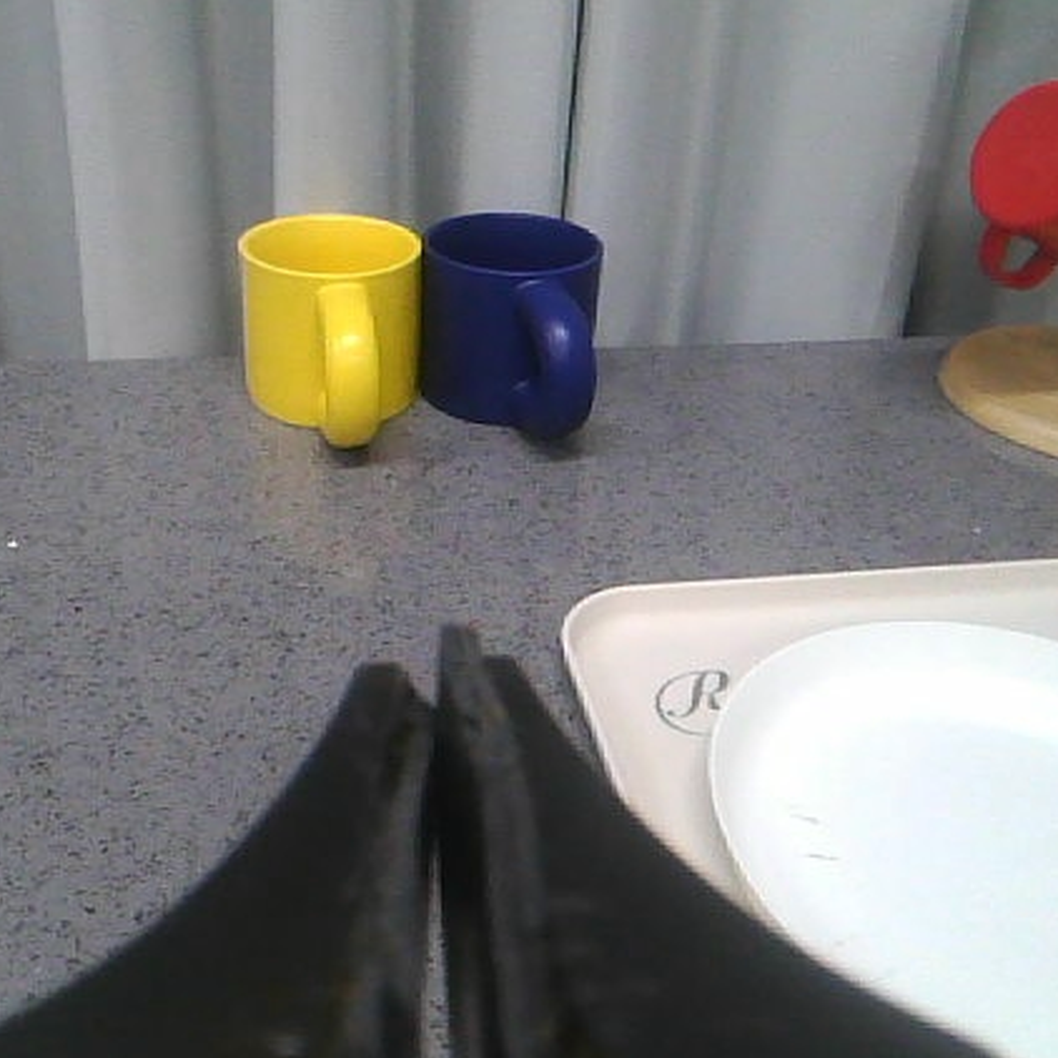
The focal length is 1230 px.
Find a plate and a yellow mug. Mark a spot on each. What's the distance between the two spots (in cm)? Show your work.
Plate: pixel (976, 816), depth ~ 38.2 cm
Yellow mug: pixel (332, 279), depth ~ 56.1 cm
Offset in the image plane ~ 28.7 cm
Depth offset = 56.1 - 38.2 = 17.9 cm
Straight-line distance = sqrt(offset in the image plane**2 + depth offset**2) = sqrt(28.7**2 + 17.9**2) = 33.8 cm
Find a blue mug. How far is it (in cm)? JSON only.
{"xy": [510, 277], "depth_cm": 56.7}
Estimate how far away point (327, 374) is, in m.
0.546
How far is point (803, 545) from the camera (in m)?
0.518
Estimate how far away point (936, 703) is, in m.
0.424
